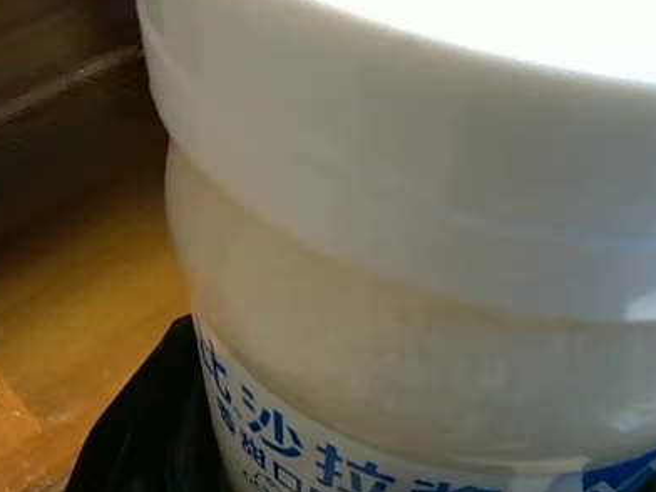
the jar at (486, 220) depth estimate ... 4.6 centimetres
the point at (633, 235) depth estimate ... 4.5 centimetres
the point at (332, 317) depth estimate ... 5.4 centimetres
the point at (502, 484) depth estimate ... 5.8 centimetres
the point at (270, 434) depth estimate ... 6.2 centimetres
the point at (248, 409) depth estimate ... 6.3 centimetres
